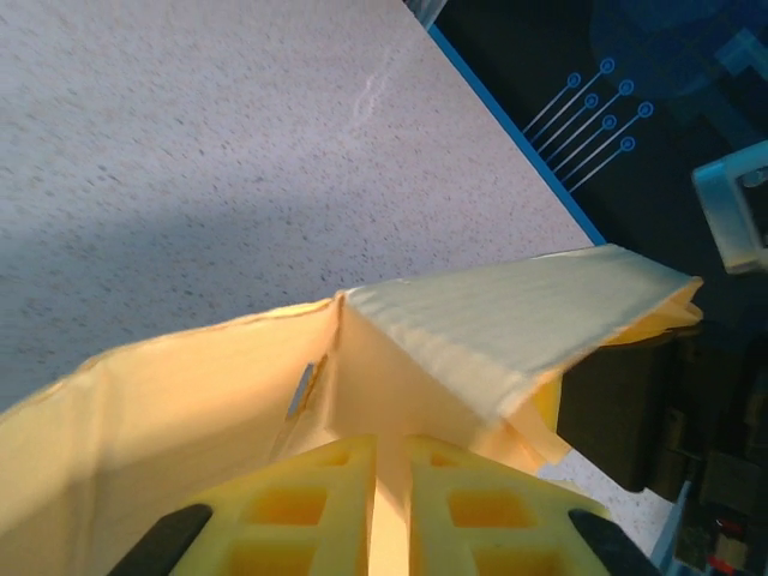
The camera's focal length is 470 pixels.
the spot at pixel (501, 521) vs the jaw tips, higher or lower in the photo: lower
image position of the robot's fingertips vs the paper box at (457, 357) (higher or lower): lower
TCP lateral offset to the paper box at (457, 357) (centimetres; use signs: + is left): -1
